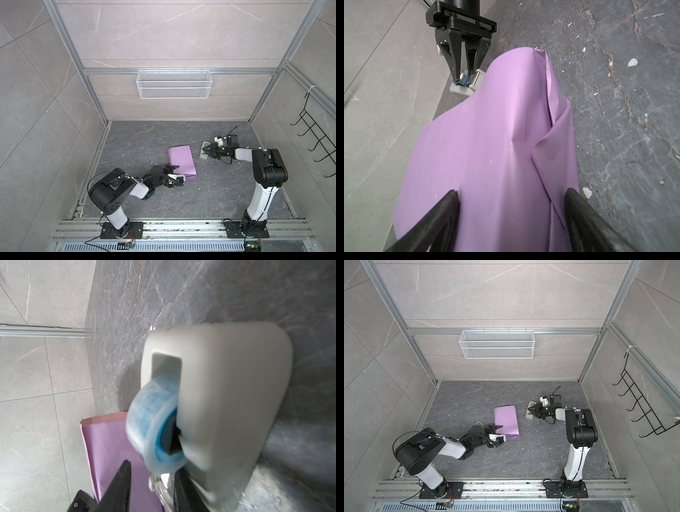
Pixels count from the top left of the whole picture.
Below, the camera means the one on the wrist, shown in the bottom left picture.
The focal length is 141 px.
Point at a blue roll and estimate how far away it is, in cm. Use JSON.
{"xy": [153, 413], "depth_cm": 5.9}
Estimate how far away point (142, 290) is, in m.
0.164
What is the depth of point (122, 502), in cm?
7.2
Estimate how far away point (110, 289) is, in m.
0.260
